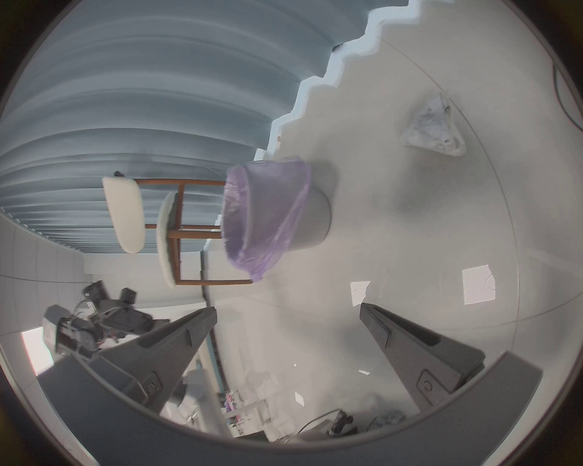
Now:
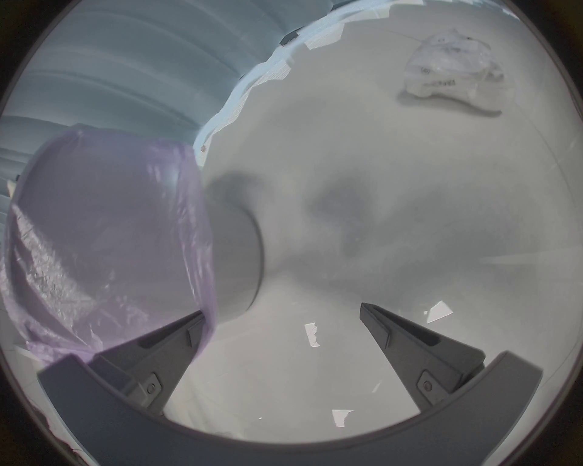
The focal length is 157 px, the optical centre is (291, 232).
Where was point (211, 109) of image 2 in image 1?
[283, 110]
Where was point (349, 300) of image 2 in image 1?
[364, 234]
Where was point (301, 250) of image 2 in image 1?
[348, 214]
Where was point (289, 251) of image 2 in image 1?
[343, 213]
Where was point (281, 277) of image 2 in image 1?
[339, 225]
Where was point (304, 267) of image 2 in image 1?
[349, 221]
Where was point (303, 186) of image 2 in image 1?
[351, 185]
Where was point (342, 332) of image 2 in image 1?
[360, 246]
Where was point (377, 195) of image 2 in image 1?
[379, 195]
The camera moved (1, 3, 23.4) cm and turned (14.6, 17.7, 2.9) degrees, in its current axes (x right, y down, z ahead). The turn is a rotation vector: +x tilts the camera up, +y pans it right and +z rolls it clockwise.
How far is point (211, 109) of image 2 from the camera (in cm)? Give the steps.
Match in image 1: (283, 110)
Lens distortion: too large to triangulate
Depth by eye ~ 35.9 cm
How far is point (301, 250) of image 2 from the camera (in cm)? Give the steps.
Match in image 1: (348, 214)
Lens distortion: small
With the camera's turn undone = (348, 214) rotated by (-14.6, -17.7, -2.9) degrees = (297, 253)
Parallax in x = 297 - 301 = -4 px, too small to triangulate
Depth by eye ~ 15.5 cm
